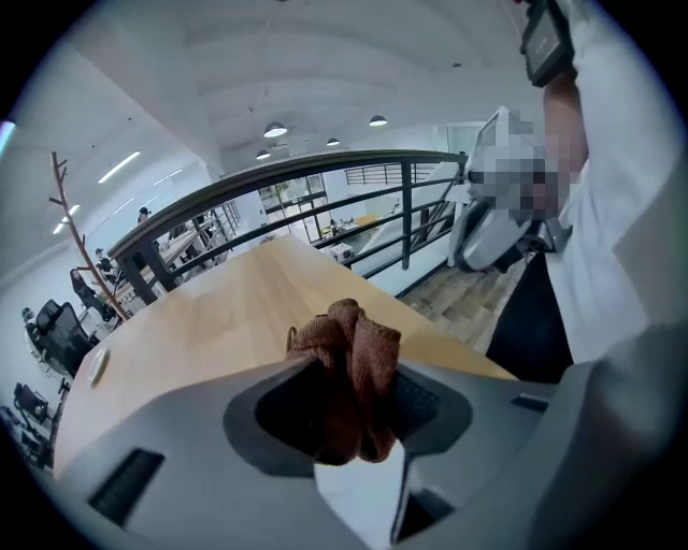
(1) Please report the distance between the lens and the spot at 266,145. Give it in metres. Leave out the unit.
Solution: 4.011
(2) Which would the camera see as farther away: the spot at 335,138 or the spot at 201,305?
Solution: spot at 335,138
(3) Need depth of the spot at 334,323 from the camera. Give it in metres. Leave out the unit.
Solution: 0.103
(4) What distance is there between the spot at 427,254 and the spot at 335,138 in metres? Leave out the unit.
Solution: 5.626
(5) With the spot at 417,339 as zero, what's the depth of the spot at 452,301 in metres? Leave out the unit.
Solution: 0.979
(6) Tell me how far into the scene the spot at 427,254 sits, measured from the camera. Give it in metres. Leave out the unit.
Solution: 1.470
